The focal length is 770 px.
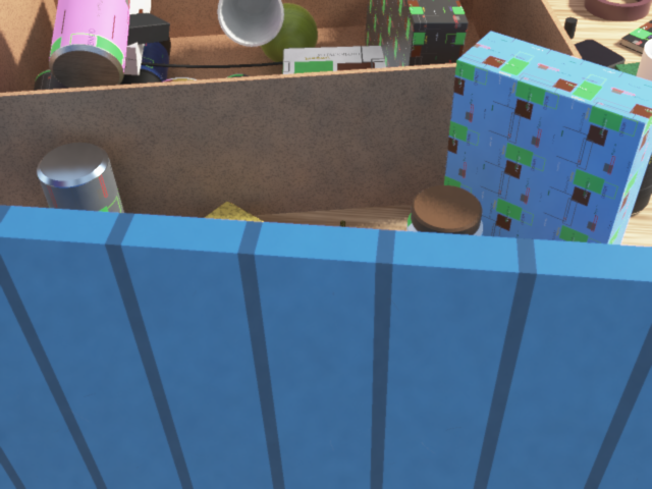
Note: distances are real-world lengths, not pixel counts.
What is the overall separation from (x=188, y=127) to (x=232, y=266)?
0.46m

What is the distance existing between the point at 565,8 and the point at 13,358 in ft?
3.30

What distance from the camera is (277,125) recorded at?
30.03 inches

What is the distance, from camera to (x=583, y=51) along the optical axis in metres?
1.05

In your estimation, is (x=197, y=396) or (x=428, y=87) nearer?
(x=197, y=396)

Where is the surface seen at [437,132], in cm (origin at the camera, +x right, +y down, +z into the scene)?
(11.3, -11.3, 78.3)

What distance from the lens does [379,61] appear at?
36.22 inches

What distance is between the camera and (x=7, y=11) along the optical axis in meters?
0.89

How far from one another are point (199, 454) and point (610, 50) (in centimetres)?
85.3

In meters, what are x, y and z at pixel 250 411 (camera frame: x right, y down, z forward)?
(-0.040, 0.087, 0.405)

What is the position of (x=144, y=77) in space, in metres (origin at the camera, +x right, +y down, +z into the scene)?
(-0.220, -0.202, 0.936)

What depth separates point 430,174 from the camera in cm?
82.1

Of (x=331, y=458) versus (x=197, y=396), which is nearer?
(x=197, y=396)

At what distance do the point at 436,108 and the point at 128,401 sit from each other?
0.46m

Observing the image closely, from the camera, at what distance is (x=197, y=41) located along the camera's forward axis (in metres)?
1.11

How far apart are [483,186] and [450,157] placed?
0.132 feet

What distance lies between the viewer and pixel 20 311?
14.53 inches

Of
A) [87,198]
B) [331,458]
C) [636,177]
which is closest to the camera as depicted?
[331,458]

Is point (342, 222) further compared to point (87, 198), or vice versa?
point (342, 222)

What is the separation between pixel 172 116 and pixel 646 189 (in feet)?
1.60

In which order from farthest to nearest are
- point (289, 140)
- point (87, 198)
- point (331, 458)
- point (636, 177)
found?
1. point (289, 140)
2. point (87, 198)
3. point (636, 177)
4. point (331, 458)

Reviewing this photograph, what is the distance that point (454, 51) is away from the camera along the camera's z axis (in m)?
0.77

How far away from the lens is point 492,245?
0.32 metres
